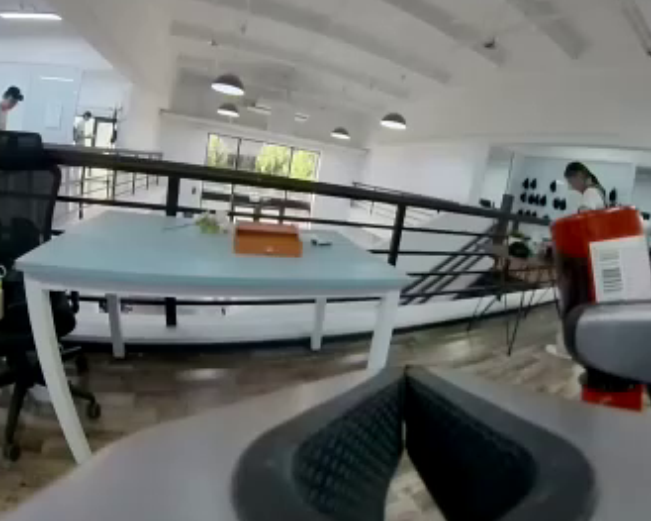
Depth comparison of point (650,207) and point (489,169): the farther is point (489,169).
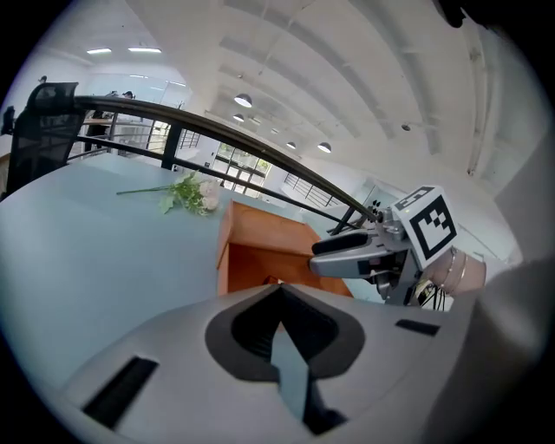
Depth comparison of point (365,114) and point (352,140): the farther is point (352,140).
